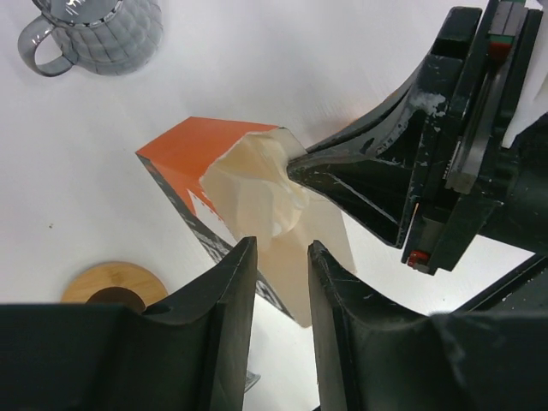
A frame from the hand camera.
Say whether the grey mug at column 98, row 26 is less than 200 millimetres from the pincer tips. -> no
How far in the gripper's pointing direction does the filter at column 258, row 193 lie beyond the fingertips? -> 51 millimetres
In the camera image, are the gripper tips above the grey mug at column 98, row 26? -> no
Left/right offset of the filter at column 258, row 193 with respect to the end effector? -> 13 millimetres left
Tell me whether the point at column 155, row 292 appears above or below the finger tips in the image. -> below
